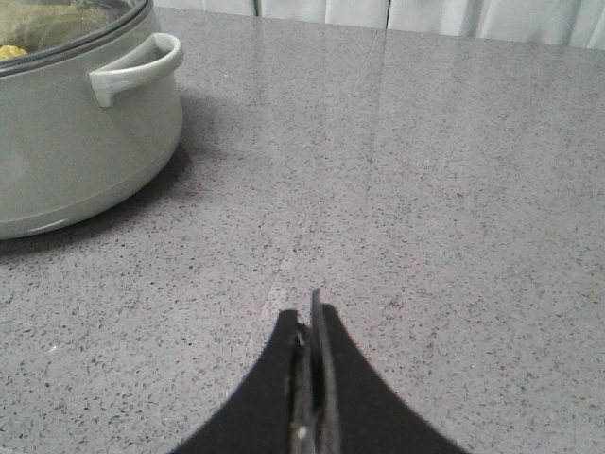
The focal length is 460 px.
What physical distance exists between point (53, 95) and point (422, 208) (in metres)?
0.276

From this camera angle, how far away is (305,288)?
0.320m

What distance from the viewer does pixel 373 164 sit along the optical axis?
429 mm

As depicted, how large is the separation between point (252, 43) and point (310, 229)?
0.377 m

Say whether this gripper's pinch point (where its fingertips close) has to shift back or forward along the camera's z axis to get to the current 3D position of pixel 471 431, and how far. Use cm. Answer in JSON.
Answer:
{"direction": "forward", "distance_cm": 13.2}

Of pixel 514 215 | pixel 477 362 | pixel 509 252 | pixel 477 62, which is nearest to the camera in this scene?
pixel 477 362

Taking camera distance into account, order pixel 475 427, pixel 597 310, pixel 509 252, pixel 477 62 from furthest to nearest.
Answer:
pixel 477 62 > pixel 509 252 > pixel 597 310 > pixel 475 427

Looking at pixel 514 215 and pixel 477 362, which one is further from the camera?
pixel 514 215

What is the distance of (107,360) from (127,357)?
0.011 metres

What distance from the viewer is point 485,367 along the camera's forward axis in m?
0.276

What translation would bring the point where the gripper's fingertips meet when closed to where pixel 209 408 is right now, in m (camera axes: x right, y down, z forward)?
(-0.053, 0.074, 0.141)

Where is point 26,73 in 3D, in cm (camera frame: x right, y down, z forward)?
(-15.8, -8.3, 27.2)

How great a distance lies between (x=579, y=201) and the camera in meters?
0.388

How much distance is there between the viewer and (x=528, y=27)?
630 mm

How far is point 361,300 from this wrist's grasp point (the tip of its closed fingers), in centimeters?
20.1

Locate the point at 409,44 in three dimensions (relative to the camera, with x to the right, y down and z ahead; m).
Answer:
(0.149, -0.231, 0.633)

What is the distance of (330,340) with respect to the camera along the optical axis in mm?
94

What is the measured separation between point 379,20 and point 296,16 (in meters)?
0.124

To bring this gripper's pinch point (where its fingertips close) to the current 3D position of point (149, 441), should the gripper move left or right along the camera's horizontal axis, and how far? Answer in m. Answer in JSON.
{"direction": "left", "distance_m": 0.081}

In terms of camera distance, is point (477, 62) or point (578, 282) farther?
point (477, 62)

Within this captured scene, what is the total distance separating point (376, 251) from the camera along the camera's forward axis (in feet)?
1.135

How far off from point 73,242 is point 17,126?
0.101 m

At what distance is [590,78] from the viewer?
0.558 m

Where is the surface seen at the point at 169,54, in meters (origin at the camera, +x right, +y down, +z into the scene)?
(-0.086, -0.107, 0.311)

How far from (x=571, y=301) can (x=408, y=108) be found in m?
0.267

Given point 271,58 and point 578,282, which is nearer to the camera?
point 578,282

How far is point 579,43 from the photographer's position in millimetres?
626
